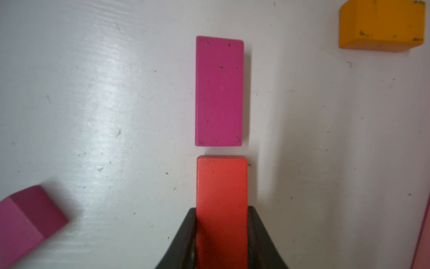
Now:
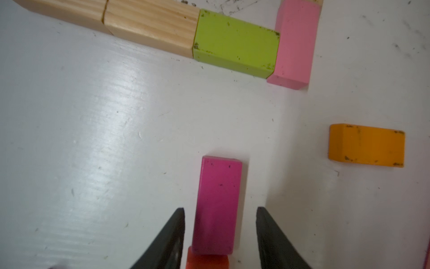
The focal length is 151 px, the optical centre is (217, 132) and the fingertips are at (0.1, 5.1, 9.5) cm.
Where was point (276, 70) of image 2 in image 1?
out of view
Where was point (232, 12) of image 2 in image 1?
out of view
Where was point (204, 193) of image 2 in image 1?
[203, 77]
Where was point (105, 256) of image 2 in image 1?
[100, 168]
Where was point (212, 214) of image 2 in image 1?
[214, 101]
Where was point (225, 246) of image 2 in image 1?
[232, 136]
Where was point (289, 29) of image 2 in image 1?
out of view
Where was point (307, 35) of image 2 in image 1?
out of view
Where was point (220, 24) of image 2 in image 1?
out of view
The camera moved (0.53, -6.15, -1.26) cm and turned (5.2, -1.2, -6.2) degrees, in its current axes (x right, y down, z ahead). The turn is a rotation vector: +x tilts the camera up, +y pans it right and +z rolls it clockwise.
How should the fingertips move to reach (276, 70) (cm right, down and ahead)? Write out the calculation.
In image 1: out of view, so can't triangulate
Estimated depth ≈ 11.4 cm
Right of the camera ≈ 4.5 cm
Down from the camera ≈ -4.3 cm
Offset = (right, down, depth) - fingertips = (4.5, -4.3, 11.4) - (0.1, 5.1, 9.5) = (4.4, -9.4, 1.9) cm
Between the fingers? no
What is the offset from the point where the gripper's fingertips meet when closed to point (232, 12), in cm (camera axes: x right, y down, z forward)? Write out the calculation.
In image 1: out of view, so can't triangulate
Estimated depth ≈ 12.4 cm
Right of the camera ≈ 1.2 cm
Down from the camera ≈ -9.2 cm
Offset = (right, down, depth) - fingertips = (1.2, -9.2, 12.4) - (0.1, 5.1, 9.5) = (1.1, -14.3, 2.9) cm
Between the fingers? no
